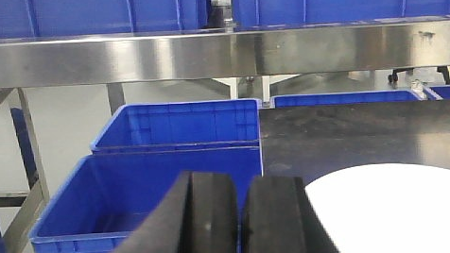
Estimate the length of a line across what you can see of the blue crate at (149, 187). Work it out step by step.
Actual size ≈ 51.0 cm
Opposite edges: (30, 239), (243, 147)
Apparent size = √((243 - 30)² + (239 - 147)²) = 232 px
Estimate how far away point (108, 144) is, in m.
1.256
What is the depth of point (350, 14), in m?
0.650
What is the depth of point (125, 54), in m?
0.613
